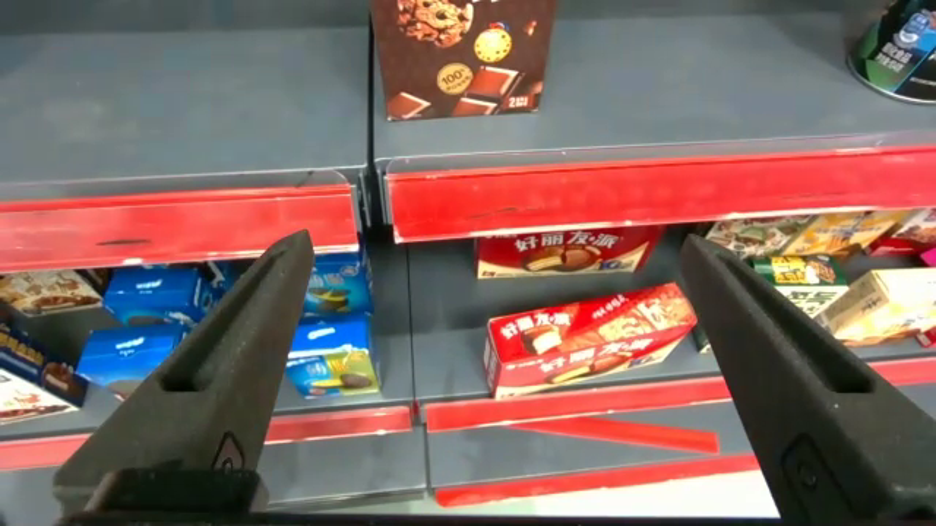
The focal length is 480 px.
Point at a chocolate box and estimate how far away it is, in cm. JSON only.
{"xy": [462, 48], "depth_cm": 28.4}
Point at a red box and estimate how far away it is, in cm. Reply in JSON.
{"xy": [557, 345], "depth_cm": 56.1}
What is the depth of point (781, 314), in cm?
9.4
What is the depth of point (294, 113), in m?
0.310
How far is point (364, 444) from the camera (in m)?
0.828
